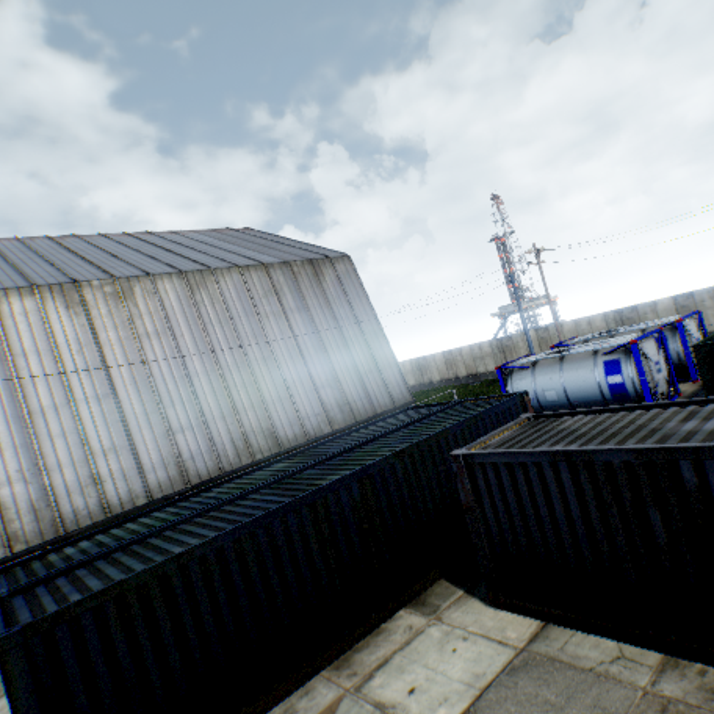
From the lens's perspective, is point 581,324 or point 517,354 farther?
point 517,354

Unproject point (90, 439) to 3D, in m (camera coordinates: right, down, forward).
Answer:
(-9.96, 3.08, 20.05)

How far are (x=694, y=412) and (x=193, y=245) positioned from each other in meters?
29.4

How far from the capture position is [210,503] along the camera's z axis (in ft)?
39.2

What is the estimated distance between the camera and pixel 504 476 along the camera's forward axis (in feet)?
27.9

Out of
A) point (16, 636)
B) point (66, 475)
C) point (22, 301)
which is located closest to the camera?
point (16, 636)

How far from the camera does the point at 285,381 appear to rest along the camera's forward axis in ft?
82.1

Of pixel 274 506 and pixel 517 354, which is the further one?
pixel 517 354

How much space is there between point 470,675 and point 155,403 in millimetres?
17469

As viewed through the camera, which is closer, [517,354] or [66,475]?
[66,475]

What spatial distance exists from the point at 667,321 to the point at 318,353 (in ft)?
56.5

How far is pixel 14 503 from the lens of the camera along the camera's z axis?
18233 millimetres

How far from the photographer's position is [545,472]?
782 centimetres

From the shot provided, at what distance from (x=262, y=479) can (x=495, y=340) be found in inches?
1369

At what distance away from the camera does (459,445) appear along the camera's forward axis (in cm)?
1219

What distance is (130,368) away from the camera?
71.4 ft

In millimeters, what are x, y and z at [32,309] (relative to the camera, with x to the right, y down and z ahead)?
(-12543, -1890, 20802)

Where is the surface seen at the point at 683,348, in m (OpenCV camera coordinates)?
(15.05, -0.39, 21.72)

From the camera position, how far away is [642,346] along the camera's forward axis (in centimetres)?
1883

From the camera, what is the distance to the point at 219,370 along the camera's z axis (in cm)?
2355

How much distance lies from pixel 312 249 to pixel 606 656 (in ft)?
91.5

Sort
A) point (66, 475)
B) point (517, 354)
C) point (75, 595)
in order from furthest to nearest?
point (517, 354)
point (66, 475)
point (75, 595)

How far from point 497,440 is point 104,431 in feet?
53.8
